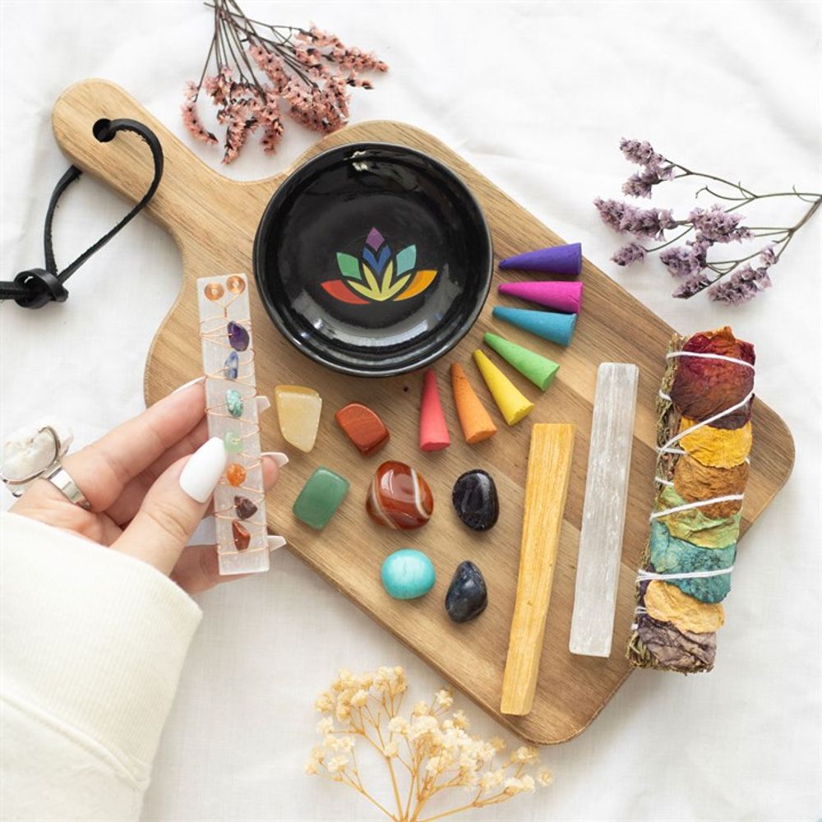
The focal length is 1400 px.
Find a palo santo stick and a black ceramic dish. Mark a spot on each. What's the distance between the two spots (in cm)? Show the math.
Palo santo stick: pixel (537, 561), depth ≈ 47.9 cm
Black ceramic dish: pixel (372, 260), depth ≈ 48.7 cm
Offset in the image plane ≈ 11.8 cm
Depth offset = 48.7 − 47.9 = 0.8 cm
Straight-line distance = √(offset in the image plane² + depth offset²) = √(11.8² + 0.8²) = 11.8 cm
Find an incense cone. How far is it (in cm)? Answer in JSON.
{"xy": [548, 293], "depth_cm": 48.2}
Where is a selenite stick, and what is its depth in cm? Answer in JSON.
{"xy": [234, 422], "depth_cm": 45.9}
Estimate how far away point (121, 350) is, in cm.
49.9
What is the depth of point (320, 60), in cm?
50.1
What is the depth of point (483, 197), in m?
0.488
